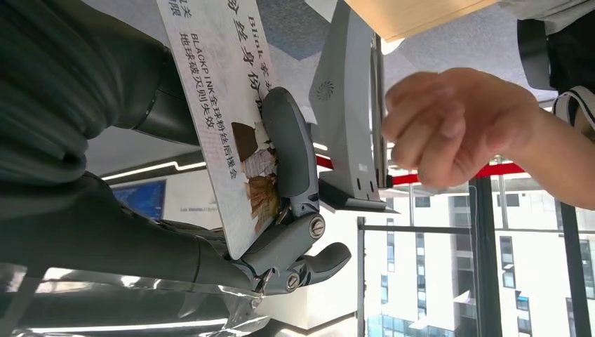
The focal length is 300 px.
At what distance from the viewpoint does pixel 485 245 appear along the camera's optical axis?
10.037 ft

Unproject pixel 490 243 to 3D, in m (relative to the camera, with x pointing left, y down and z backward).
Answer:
(-1.962, 0.722, -3.045)

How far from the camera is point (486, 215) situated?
310.4 cm

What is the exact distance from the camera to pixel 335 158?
126.4 centimetres

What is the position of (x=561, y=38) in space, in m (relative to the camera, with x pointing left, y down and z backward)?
(-0.635, -0.322, -0.719)

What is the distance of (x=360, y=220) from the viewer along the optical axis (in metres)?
3.971

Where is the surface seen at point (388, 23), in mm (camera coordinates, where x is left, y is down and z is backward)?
(-153, -249, -502)

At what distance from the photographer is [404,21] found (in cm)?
49.6

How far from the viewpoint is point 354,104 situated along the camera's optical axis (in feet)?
4.358

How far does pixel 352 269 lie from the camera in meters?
3.745

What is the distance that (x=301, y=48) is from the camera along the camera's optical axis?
1959mm

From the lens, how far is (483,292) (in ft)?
9.805
